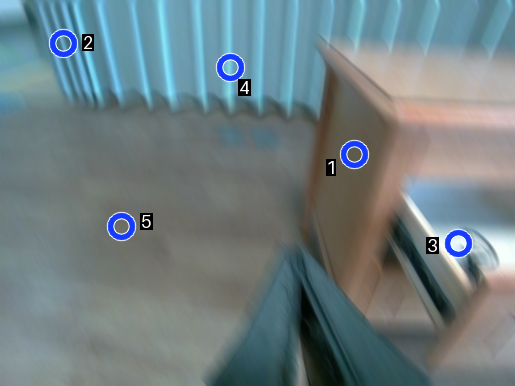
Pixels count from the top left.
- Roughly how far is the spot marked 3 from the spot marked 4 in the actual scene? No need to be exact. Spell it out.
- One thousand six hundred sixty-nine millimetres
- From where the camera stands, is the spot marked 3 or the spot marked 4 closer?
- The spot marked 3
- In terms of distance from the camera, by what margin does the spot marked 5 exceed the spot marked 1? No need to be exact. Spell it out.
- Four hundred seventy-nine millimetres
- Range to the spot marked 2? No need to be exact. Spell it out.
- One thousand seven hundred thirty-eight millimetres
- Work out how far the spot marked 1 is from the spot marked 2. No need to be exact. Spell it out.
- One thousand eight hundred ninety-three millimetres
